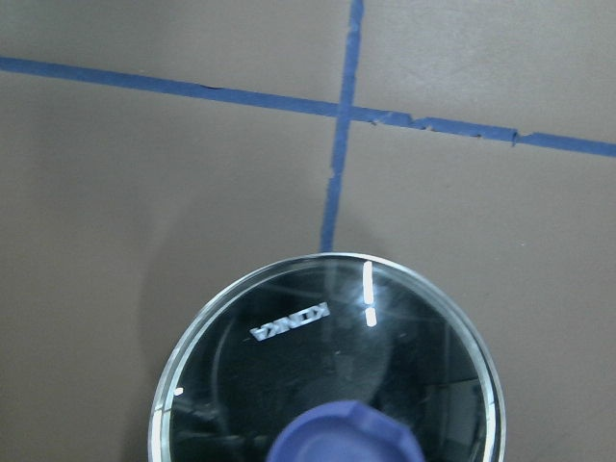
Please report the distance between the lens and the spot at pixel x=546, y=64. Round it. 32 centimeters.
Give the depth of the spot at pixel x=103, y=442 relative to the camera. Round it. 30 centimeters.
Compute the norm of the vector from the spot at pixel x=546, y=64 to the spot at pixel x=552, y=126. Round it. 5 centimeters.
